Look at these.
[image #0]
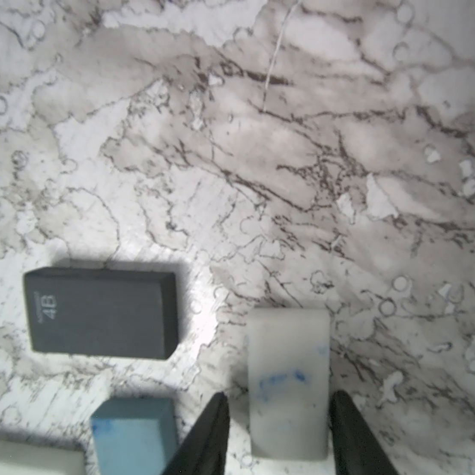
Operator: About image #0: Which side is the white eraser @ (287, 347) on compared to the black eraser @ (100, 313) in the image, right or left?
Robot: right
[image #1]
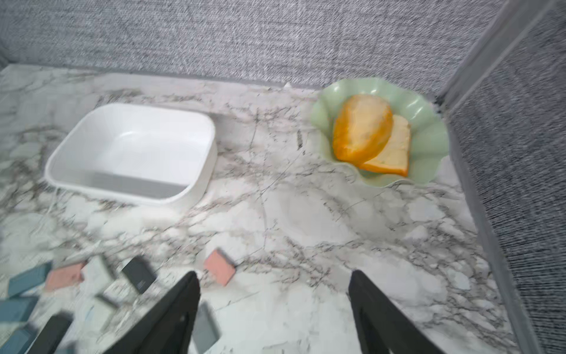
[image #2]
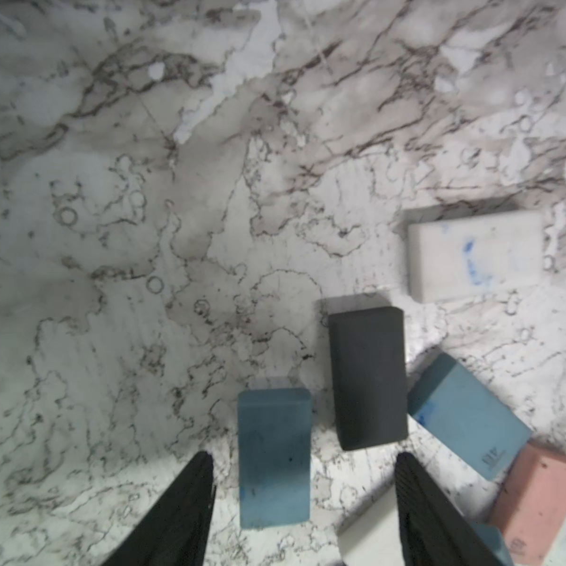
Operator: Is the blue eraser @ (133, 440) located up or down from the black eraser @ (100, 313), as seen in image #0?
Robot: down
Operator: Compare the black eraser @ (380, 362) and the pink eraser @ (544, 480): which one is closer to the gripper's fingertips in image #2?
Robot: black eraser
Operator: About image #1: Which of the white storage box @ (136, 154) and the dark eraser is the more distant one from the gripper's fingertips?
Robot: white storage box
